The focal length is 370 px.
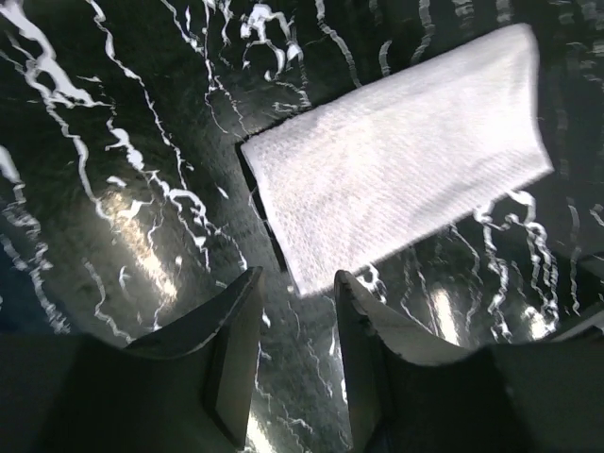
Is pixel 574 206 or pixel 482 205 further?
pixel 574 206

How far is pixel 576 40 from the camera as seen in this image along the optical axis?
0.31 metres

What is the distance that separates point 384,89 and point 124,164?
189mm

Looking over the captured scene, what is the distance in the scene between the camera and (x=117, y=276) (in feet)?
0.84

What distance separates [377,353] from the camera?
0.07 metres

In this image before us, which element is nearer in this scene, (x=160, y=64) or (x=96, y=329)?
(x=160, y=64)

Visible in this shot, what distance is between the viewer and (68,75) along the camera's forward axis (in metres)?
0.22

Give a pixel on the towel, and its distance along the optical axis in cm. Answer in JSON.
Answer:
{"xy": [396, 156], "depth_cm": 28.4}

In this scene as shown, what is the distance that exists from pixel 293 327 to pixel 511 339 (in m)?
0.25

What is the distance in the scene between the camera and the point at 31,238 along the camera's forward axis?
0.23m

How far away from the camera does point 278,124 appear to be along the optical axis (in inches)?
10.27

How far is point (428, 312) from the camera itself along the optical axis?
35.0 cm

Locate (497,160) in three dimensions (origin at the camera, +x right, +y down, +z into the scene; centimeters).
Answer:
(16.1, -5.7, 30.3)

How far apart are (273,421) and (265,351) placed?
7.6 centimetres

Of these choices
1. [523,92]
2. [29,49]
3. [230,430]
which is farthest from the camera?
[523,92]

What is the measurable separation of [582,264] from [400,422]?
442 millimetres

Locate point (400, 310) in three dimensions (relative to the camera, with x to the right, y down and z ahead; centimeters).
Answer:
(9.0, 7.4, 34.0)

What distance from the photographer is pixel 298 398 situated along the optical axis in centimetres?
33.4
